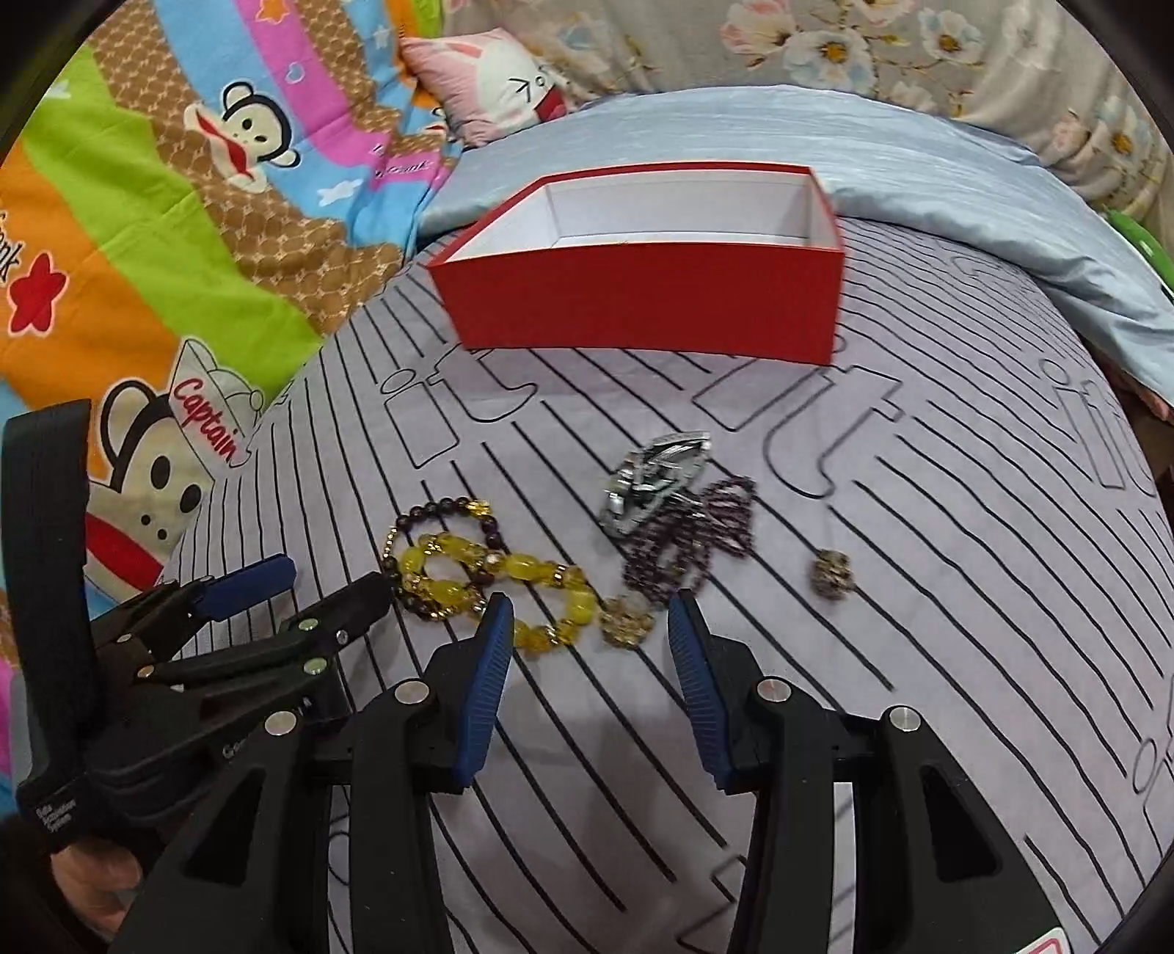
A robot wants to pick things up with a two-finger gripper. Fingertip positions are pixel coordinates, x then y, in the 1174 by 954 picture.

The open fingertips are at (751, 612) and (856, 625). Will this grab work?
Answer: No

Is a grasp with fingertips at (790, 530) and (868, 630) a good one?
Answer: Yes

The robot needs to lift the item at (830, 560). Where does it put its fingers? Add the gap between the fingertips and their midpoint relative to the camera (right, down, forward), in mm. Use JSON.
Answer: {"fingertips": [[788, 586], [867, 570]], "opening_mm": 31, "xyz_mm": [84, 30, 143]}

